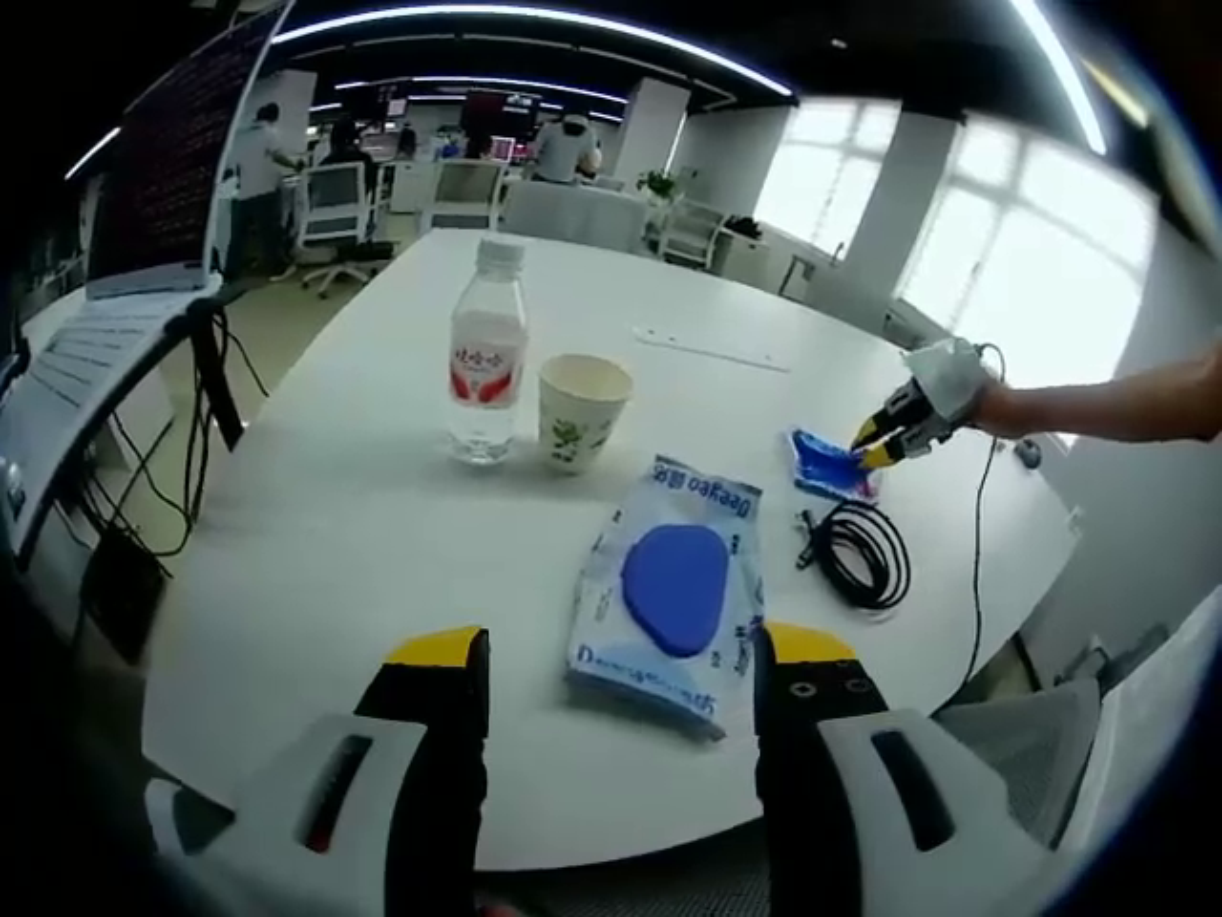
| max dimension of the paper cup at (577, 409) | 96mm |
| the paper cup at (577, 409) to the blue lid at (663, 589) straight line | 138mm |
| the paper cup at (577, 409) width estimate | 63mm |
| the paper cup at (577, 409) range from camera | 286mm |
